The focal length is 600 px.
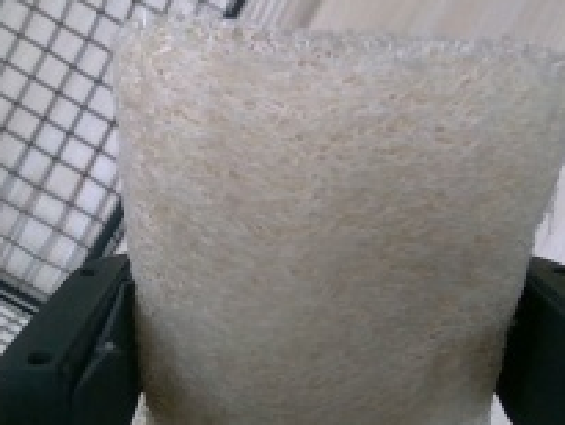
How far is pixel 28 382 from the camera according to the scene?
0.06m

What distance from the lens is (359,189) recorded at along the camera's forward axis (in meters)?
0.06

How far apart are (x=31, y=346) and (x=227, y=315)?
0.077ft

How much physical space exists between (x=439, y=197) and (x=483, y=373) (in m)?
0.03

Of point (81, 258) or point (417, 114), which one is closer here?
point (417, 114)

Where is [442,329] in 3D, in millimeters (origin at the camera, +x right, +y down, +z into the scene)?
(20, 15, 74)

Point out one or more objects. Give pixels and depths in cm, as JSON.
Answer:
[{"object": "cream-coloured loofah sponge", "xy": [326, 299], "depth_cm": 6.9}]

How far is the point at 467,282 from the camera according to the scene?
7.2cm

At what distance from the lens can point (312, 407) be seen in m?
0.07

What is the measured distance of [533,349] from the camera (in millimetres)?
86

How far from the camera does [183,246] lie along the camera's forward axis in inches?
2.80

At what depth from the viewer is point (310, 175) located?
6.4 centimetres

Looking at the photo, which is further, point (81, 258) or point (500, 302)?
point (81, 258)

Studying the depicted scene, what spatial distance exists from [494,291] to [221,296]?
1.34 inches

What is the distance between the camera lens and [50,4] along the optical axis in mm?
254

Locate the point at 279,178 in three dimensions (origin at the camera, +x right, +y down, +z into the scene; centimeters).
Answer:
(0.0, -0.4, 6.4)

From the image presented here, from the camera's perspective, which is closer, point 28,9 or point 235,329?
point 235,329
